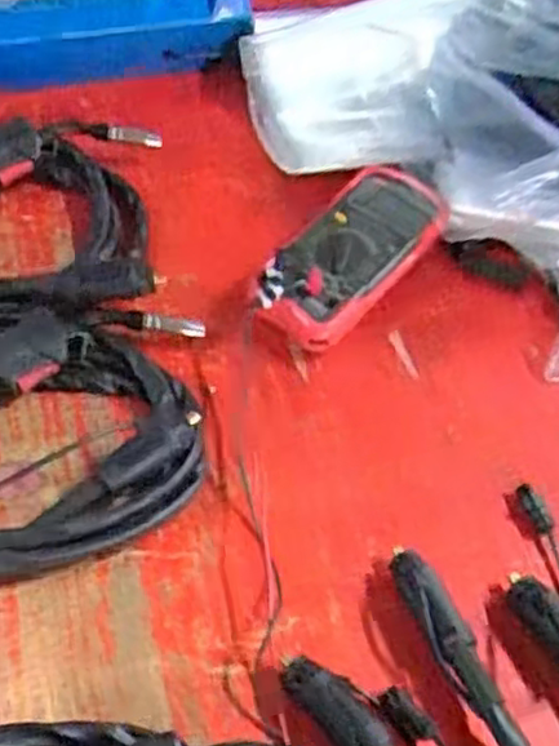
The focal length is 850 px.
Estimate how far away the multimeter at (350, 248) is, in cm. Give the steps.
Edges: (421, 181), (276, 328)
True size: about 18.5 cm
Size in pixels = sqrt((421 - 276)^2 + (328 - 181)^2) = 206 px
Distance = focal length * true size / size in pixels = 850 * 18.5 / 206 = 76.3 cm
